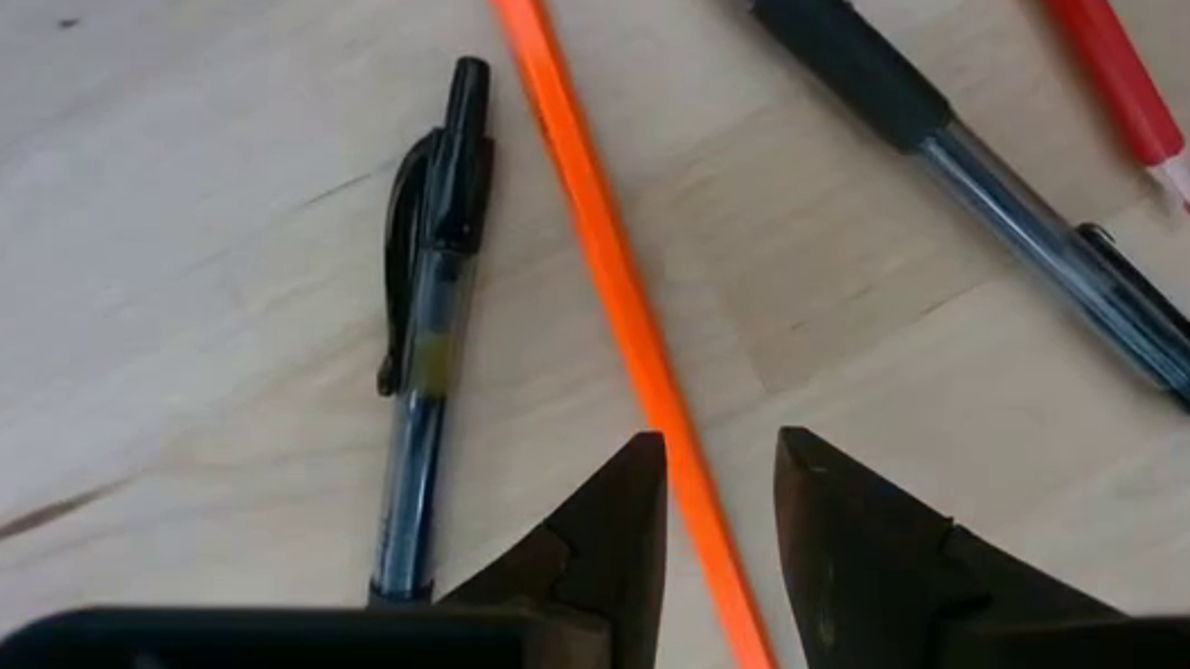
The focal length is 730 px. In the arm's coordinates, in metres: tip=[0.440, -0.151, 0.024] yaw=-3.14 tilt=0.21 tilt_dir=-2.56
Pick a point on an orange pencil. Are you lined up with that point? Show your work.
Orange pencil: pixel (632, 305)
Spot straight below the gripper: (670, 411)
Gap right in the image ≈ -0.007 m
Gap up in the image ≈ 0.020 m
Image right, in the arm's axes = (cos(yaw), sin(yaw)) = (cos(-3.14), sin(-3.14)) = (-1.000, -0.002)
Image up, in the arm's axes = (-sin(yaw), cos(yaw)) = (0.002, -1.000)
Move = gap right × image right + gap up × image up = -0.007 × (-1.000, -0.002) + 0.020 × (0.002, -1.000) = (0.007, -0.020) m
Goal = tip + move = (0.440, -0.151) + (0.007, -0.020) = (0.447, -0.171) m
Length of the move = √(0.007² + (-0.020)²) = 0.021 m
Lined up (within 0.02 m)? 0.021 ≥ 0.02, so no
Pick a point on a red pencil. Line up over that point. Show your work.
Red pencil: pixel (1082, 3)
Spot straight below the gripper: (670, 411)
Gap right in the image ≈ 0.068 m
Gap up in the image ≈ 0.070 m
Image right, in the arm's axes = (cos(yaw), sin(yaw)) = (cos(-3.14), sin(-3.14)) = (-1.000, -0.002)
Image up, in the arm's axes = (-sin(yaw), cos(yaw)) = (0.002, -1.000)
Move = gap right × image right + gap up × image up = 0.068 × (-1.000, -0.002) + 0.070 × (0.002, -1.000) = (-0.068, -0.070) m
Goal = tip + move = (0.440, -0.151) + (-0.068, -0.070) = (0.372, -0.221) m
Length of the move = √((-0.068)² + (-0.070)²) = 0.098 m
Already lined up (within 0.02 m)? 0.098 ≥ 0.02, so no
